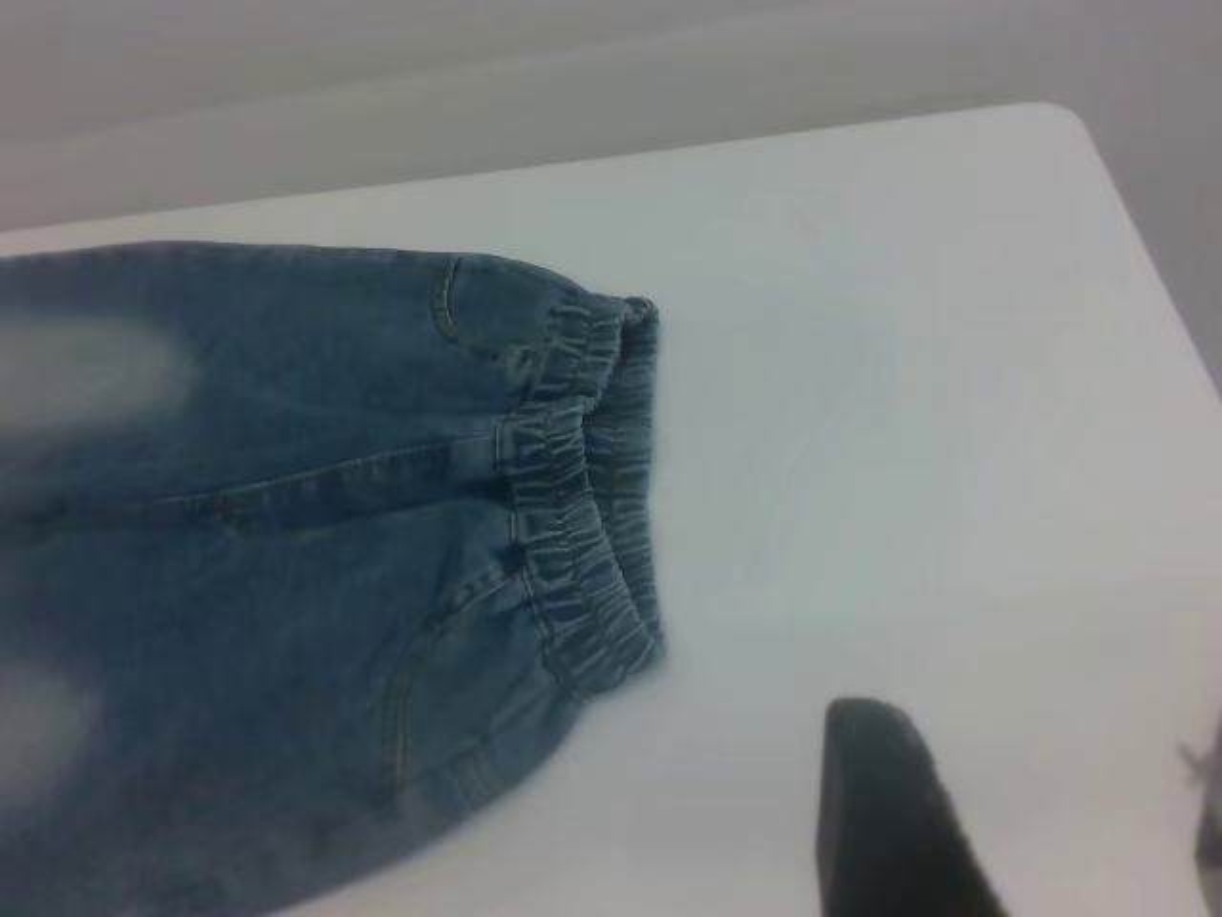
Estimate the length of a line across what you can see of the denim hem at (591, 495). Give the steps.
Physical span: about 6.3 cm
Edges: (513, 497), (646, 494)
Span in pixels = sqrt((646 - 513)^2 + (497 - 494)^2) = 133 px
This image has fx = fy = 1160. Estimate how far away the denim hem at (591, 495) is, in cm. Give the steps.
Depth = focal length * physical span / span in pixels = 1160 * 6.3 / 133 = 54.9 cm
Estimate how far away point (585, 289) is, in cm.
64.5
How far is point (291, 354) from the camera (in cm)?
63.2
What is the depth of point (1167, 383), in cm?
55.0
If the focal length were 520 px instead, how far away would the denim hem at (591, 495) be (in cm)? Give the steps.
Depth = focal length * physical span / span in pixels = 520 * 6.3 / 133 = 24.6 cm
